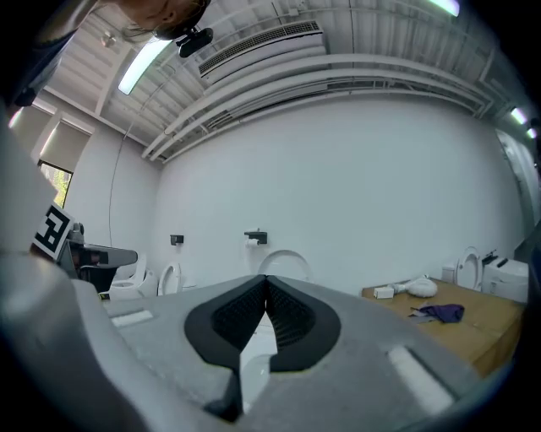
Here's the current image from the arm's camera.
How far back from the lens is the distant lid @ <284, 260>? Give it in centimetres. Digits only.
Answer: 77.0
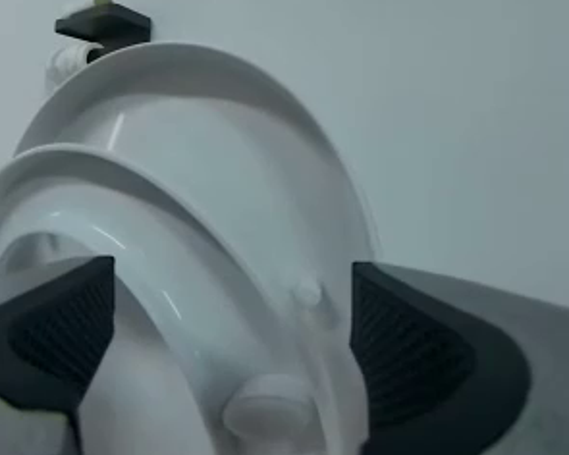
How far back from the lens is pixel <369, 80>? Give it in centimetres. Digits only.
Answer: 31.5
